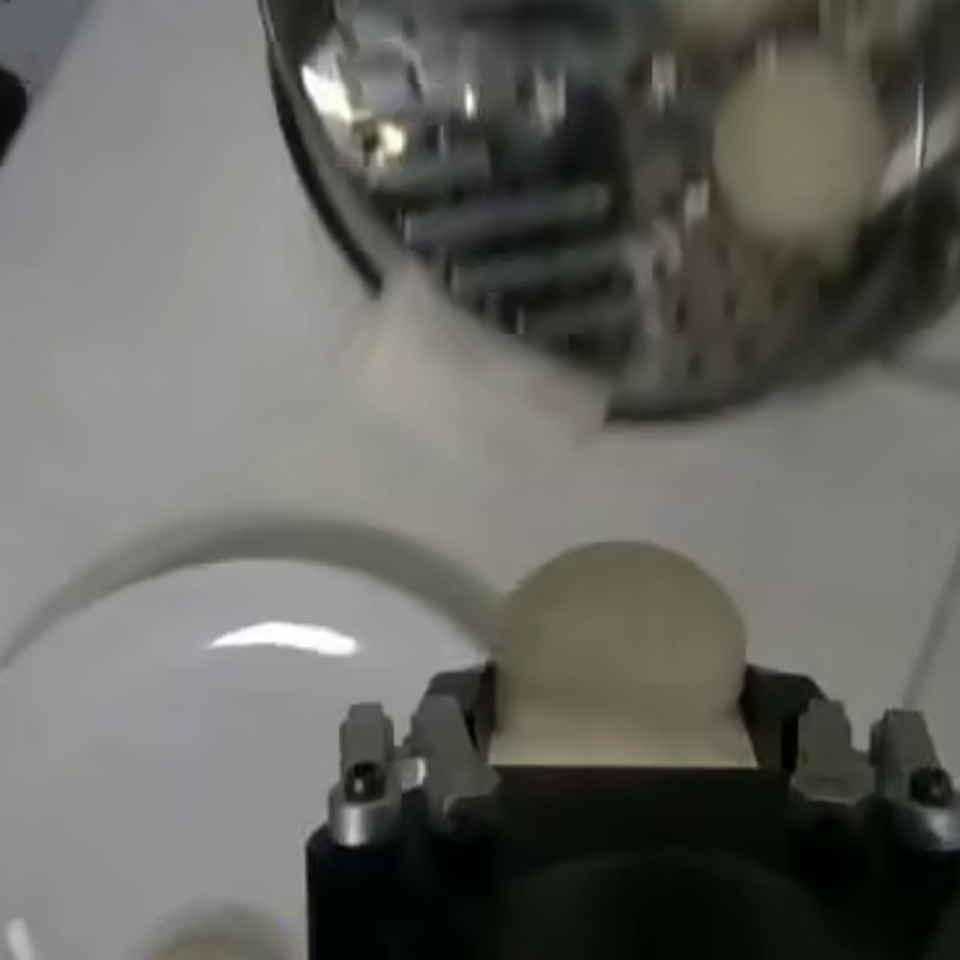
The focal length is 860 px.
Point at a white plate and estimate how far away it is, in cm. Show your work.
Location: (126, 799)
Endpoints: (193, 570), (193, 909)
Size in pixels = 909 - 570 = 339 px
Actual size ≈ 17.8 cm
Depth = focal length * actual size / size in pixels = 860 * 17.8 / 339 = 45.2 cm
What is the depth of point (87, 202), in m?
0.441
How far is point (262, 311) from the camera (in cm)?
46.0
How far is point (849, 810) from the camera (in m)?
0.146
